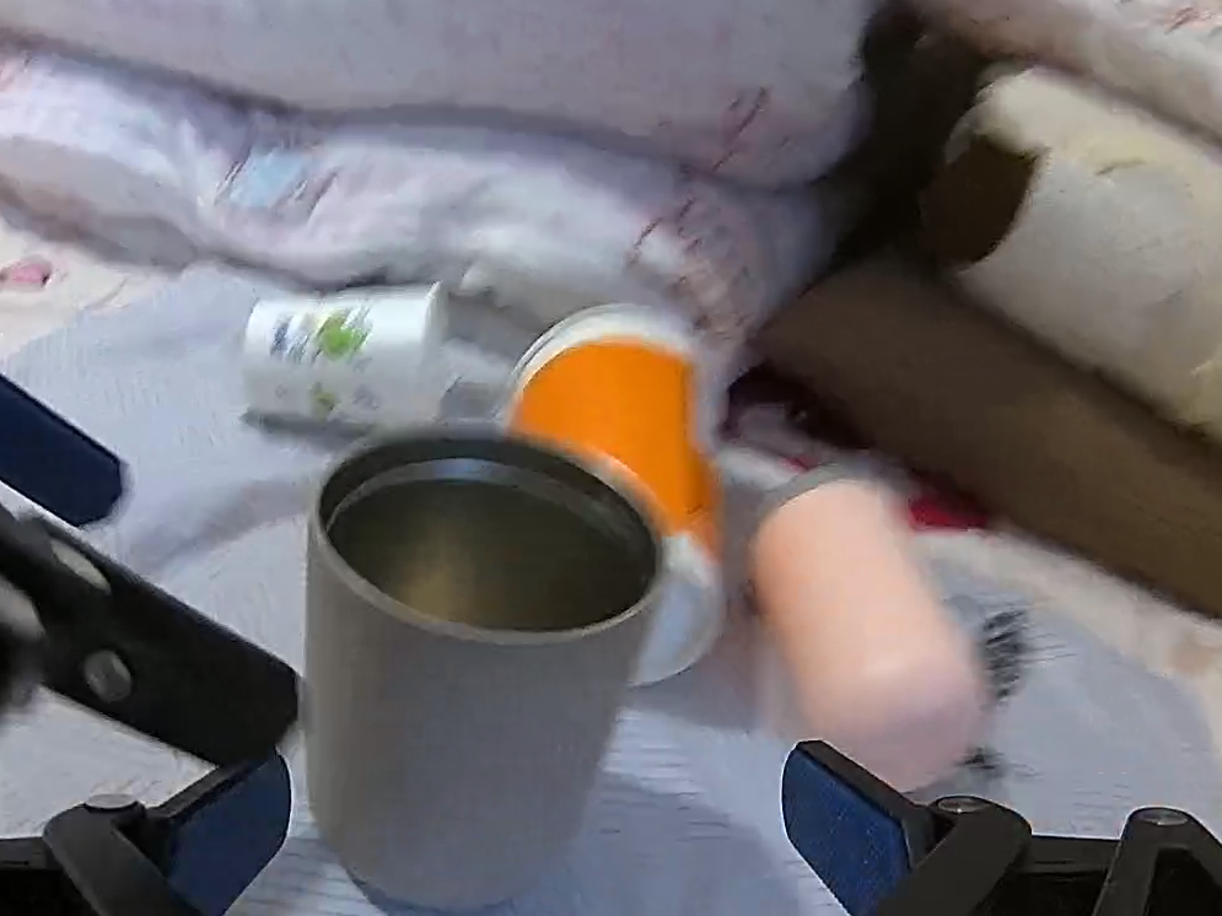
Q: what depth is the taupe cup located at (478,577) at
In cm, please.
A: roughly 20.1 cm
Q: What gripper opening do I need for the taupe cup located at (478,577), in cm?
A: roughly 6.7 cm
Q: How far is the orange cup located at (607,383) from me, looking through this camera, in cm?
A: roughly 32.9 cm
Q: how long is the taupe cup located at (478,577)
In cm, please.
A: roughly 11.5 cm
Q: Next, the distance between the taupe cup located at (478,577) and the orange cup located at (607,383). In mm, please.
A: roughly 149 mm
